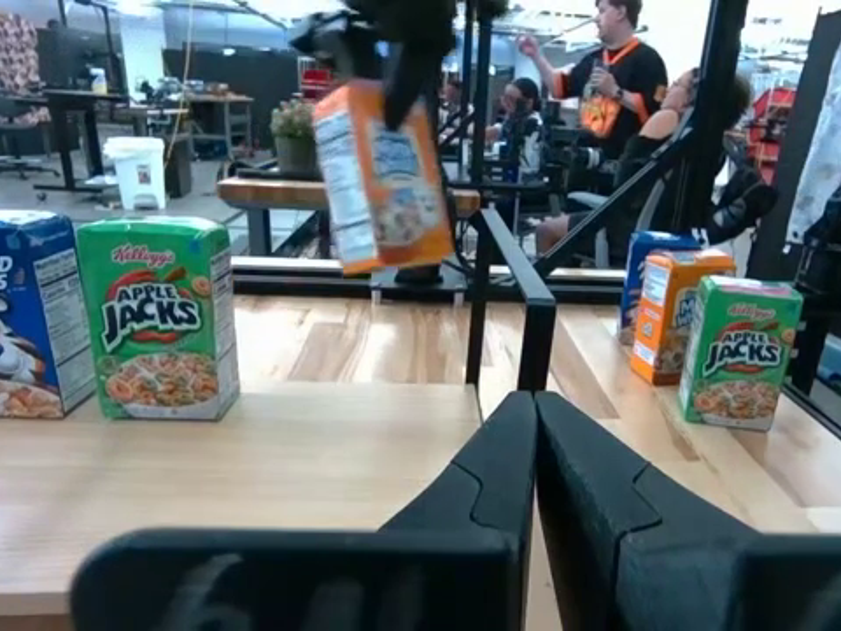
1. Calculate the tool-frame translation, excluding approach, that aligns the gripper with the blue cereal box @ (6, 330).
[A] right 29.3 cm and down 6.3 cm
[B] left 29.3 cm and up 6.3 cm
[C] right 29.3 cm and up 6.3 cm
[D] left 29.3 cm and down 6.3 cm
D
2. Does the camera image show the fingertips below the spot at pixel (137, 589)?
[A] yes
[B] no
B
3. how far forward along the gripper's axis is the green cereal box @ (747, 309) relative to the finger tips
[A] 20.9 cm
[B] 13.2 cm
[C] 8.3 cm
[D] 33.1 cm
D
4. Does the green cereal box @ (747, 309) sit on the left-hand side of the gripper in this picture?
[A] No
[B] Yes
A
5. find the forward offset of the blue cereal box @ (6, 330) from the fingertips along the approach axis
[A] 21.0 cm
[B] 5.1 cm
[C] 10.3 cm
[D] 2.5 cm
A
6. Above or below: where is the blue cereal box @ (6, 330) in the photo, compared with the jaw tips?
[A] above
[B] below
A
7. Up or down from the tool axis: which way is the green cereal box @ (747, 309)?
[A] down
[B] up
A
